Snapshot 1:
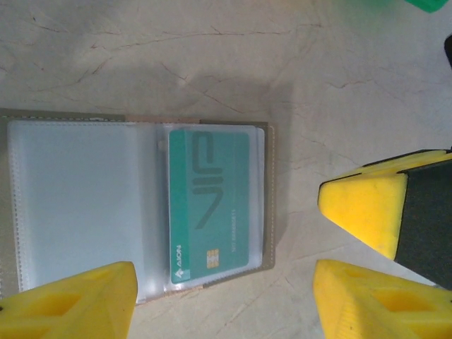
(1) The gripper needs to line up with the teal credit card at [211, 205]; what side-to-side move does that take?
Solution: left: 0.3 inches
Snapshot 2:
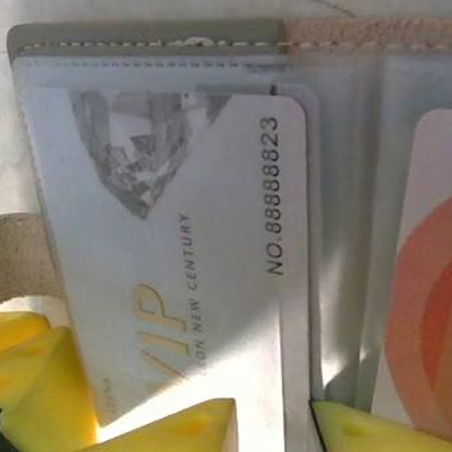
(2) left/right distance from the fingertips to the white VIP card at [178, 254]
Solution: left: 0.7 inches
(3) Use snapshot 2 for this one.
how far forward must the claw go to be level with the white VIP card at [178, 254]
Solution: 0.5 inches
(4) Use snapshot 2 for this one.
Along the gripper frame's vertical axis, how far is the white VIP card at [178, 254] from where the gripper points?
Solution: up: 1.1 inches
